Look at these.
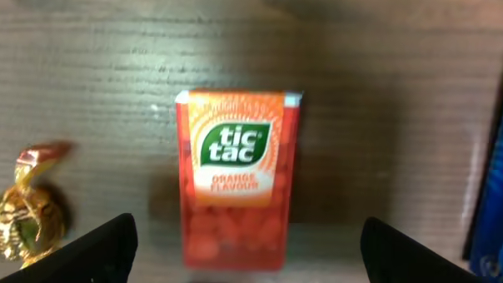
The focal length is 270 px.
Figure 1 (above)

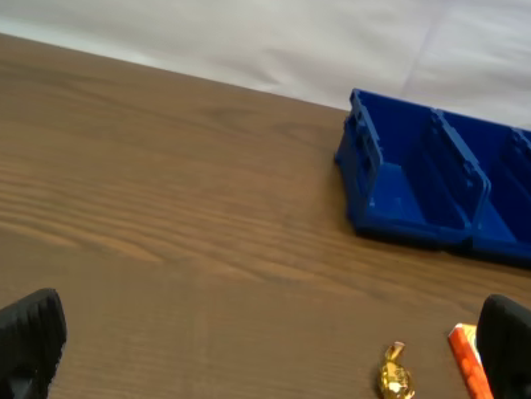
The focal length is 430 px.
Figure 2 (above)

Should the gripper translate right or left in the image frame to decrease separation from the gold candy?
right
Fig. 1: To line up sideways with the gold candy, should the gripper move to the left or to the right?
left
